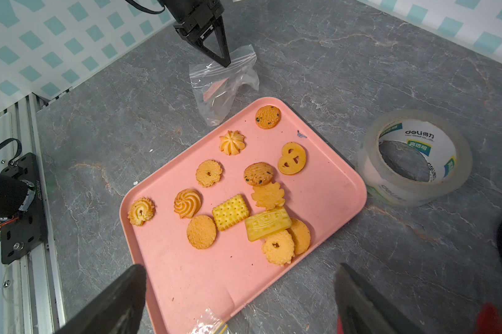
Which side of the jaws is the pink tray at 216,278 on in the picture, left or right?
Answer: Left.
so is the plain round cookie at 202,226 more than 15 cm from the fingertips in a straight line or what? Yes or no?
Answer: Yes.
Which way does the pink tray at 216,278 have to go in the picture to reach the swirled cookie at 187,201? Up or down?
Answer: Up.
Does the gripper lie to the left of the swirled cookie at 187,201? Yes or no?
Answer: No.
After the gripper moves 25 cm in its pointing direction, are the fingertips short of the point level with the swirled cookie at 187,201? Yes or no?
Answer: No.
